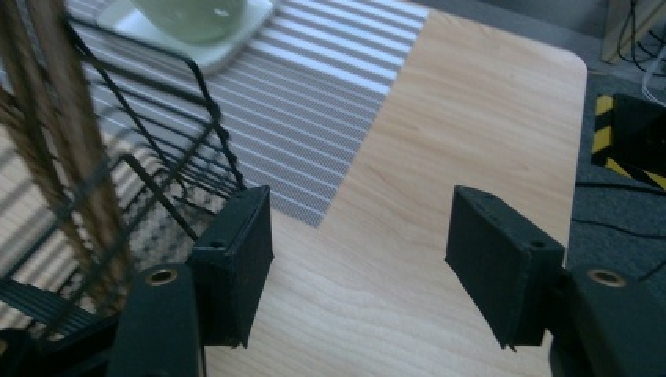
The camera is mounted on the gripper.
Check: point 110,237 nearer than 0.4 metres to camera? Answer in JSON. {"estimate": true}
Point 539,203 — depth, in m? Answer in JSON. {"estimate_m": 0.271}
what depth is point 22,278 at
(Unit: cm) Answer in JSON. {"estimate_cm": 22.5}
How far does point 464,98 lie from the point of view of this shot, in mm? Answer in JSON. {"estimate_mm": 325}
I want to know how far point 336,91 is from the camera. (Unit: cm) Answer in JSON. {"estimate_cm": 32.1}
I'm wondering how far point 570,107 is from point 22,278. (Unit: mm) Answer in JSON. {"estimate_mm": 467}
